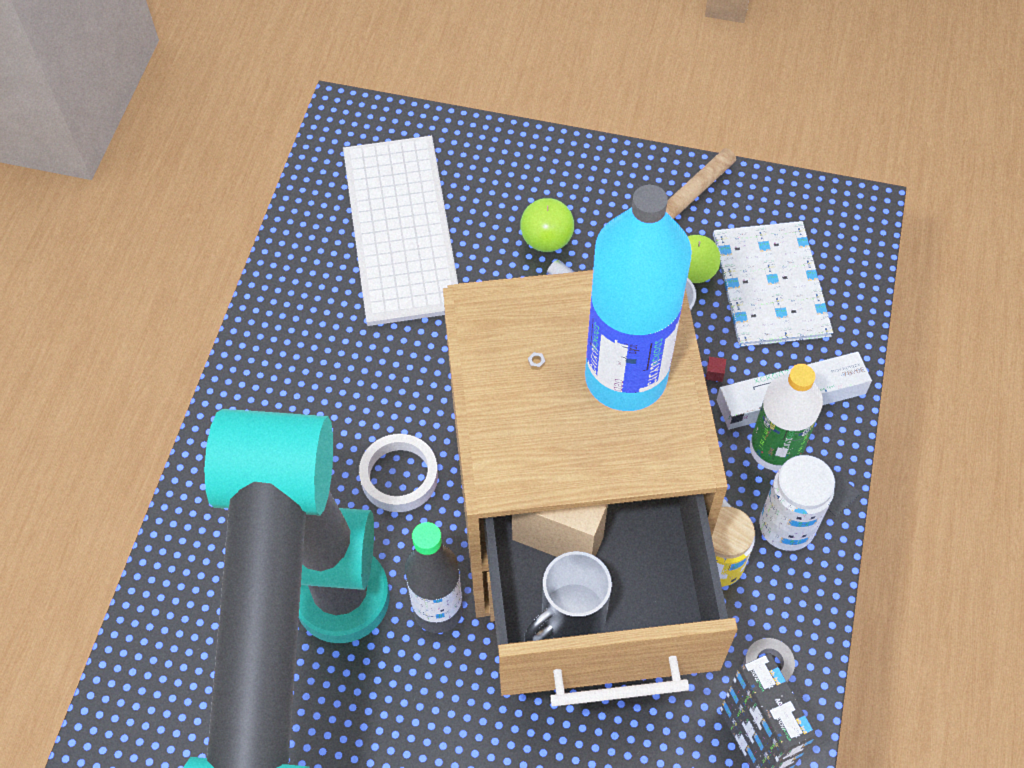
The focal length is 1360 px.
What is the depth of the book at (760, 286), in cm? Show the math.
Actual span: about 12.7 cm
Edge pixels: (727, 294), (816, 273)
Apparent span = sqrt((816 - 727)^2 + (294 - 273)^2) = 91 px
Depth = focal length * actual span / apparent span = 1360 * 12.7 / 91 = 189.8 cm
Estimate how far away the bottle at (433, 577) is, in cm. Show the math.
Actual span: about 5.6 cm
Edge pixels: (407, 581), (458, 574)
Apparent span = sqrt((458 - 407)^2 + (581 - 574)^2) = 51 px
Depth = focal length * actual span / apparent span = 1360 * 5.6 / 51 = 149.3 cm
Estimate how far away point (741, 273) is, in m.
1.869
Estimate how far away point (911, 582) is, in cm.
256.8
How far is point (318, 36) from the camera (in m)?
3.241
